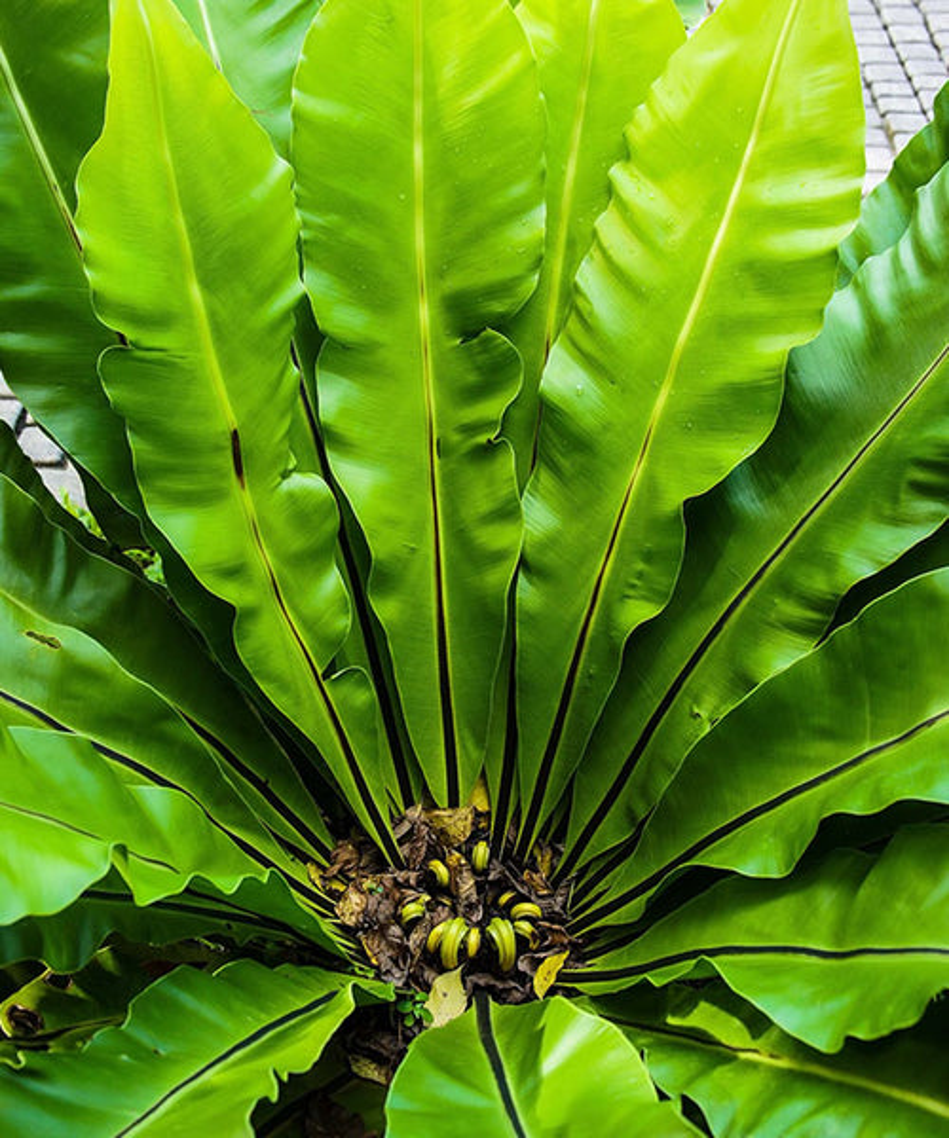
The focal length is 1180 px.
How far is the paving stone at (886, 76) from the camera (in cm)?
306.2
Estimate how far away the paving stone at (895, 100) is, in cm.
293.9
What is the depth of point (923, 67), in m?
3.080
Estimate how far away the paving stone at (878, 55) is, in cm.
313.9
